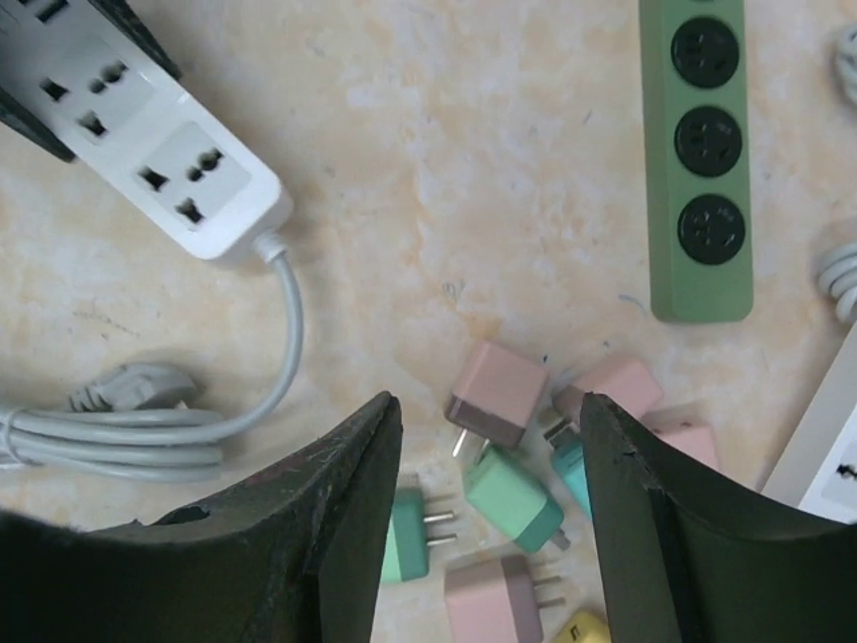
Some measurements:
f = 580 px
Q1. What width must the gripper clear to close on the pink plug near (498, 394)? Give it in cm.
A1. 4.0 cm wide.

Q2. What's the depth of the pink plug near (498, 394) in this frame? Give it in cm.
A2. 28.8 cm.

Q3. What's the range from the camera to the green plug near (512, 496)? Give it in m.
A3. 0.277 m, roughly.

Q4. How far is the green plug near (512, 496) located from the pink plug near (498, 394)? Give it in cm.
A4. Straight line: 4.9 cm.

